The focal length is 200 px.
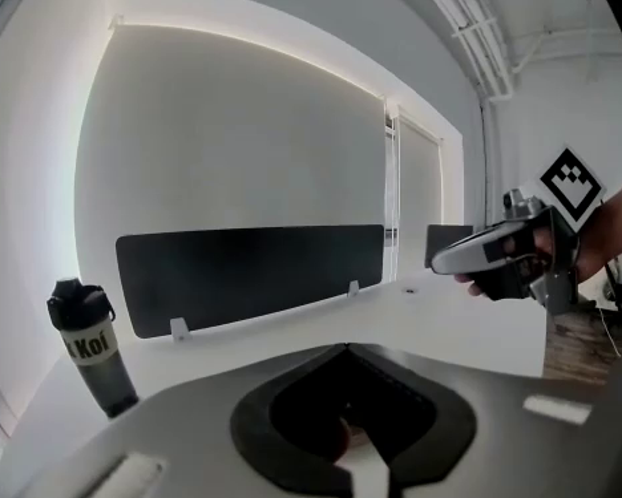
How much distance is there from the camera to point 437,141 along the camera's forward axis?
1503 mm

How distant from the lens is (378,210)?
1061 mm

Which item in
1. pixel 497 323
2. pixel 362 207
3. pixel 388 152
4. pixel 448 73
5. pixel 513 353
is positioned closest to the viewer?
pixel 513 353

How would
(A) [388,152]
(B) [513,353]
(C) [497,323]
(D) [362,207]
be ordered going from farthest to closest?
(A) [388,152], (D) [362,207], (C) [497,323], (B) [513,353]

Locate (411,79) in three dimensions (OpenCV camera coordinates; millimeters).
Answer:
(572, -1071, 915)

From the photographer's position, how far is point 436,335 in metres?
0.427

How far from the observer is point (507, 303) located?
51.1 centimetres

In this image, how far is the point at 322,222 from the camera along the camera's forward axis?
2.869 ft

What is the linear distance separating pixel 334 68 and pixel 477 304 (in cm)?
125.8

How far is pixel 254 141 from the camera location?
0.689 metres

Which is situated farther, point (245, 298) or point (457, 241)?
point (457, 241)

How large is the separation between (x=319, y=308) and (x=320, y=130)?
2.462 ft

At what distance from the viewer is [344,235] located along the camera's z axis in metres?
0.677

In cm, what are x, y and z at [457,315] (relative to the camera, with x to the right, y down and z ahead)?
(45.2, 21.4, 50.5)

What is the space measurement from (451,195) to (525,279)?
5.962 feet

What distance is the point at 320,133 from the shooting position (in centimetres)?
82.9

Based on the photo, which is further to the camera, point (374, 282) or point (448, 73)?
point (448, 73)

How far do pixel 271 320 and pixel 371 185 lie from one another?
2.738 ft

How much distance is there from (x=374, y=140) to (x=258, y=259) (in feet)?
3.055

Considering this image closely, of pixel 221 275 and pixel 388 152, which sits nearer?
pixel 221 275

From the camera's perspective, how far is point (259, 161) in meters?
0.708

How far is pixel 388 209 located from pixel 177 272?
1.117 meters

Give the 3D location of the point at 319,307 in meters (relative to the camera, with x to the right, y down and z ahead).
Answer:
(0.026, 0.196, 0.659)
